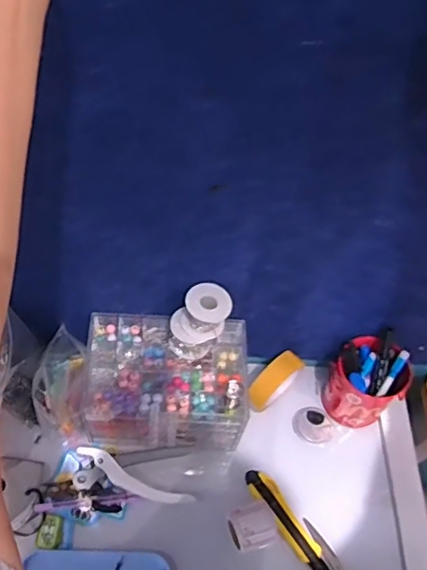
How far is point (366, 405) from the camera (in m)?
0.767
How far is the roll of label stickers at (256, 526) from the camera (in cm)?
73.7
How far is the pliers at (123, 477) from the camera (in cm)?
77.7
